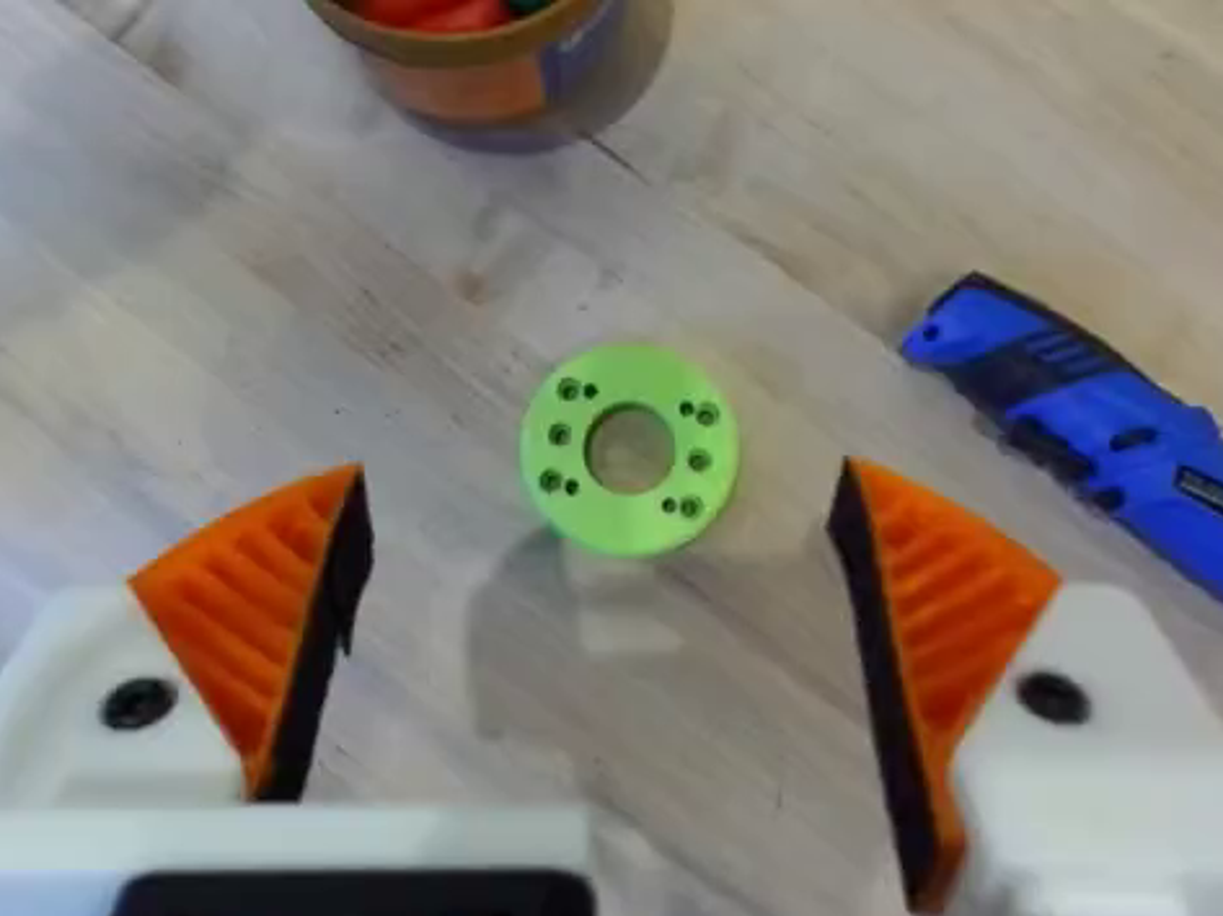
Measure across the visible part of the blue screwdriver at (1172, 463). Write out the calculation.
Physical size ≈ 5.3 cm
Endpoints: (1125, 527), (1209, 415)
Size in the image = sqrt((1209 - 1125)^2 + (527 - 415)^2) = 140 px
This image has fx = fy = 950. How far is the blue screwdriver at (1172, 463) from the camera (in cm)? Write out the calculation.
Depth = focal length * physical size / size in the image = 950 * 5.3 / 140 = 36.0 cm
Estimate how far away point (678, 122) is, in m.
0.43
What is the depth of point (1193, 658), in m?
0.39
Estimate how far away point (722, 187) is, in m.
0.42
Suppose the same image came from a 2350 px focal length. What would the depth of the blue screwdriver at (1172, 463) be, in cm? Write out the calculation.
Depth = focal length * physical size / size in the image = 2350 * 5.3 / 140 = 89.0 cm
